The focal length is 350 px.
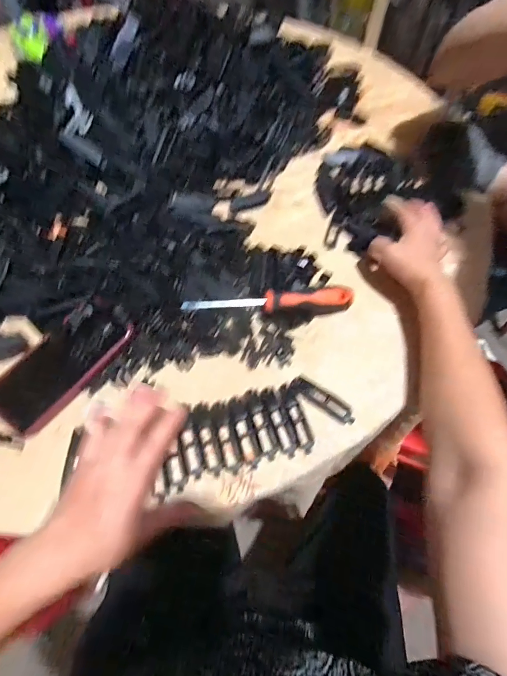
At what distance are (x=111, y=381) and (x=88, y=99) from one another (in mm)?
441

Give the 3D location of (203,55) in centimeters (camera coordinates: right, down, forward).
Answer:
(-7.6, -43.7, 56.8)

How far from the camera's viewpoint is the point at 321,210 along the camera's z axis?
1.781 ft

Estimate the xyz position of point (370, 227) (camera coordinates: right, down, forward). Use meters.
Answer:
(0.171, -0.160, 0.514)

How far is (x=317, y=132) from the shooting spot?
24.14 inches

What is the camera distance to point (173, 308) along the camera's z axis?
0.436m

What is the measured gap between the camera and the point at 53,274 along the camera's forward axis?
0.444 m

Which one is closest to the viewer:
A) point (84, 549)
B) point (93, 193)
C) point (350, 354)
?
point (84, 549)

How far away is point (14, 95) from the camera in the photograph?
1.913ft

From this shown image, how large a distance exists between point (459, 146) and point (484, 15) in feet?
0.515

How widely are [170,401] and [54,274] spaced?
256mm

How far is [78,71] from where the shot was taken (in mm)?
555

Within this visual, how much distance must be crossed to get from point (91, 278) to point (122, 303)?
5.5cm

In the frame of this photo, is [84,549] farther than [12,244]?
No

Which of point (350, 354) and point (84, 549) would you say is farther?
point (350, 354)

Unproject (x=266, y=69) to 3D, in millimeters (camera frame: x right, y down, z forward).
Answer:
(22, -452, 614)

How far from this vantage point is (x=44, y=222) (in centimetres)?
53.0

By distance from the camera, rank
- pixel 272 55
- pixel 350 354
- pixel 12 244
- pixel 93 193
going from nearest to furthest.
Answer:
pixel 350 354 < pixel 12 244 < pixel 93 193 < pixel 272 55

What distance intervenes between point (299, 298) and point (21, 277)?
34.0cm

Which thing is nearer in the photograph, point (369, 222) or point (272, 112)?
point (369, 222)

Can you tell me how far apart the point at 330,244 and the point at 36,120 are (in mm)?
485

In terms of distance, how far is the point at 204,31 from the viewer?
0.603 metres

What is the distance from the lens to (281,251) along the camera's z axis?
18.49 inches
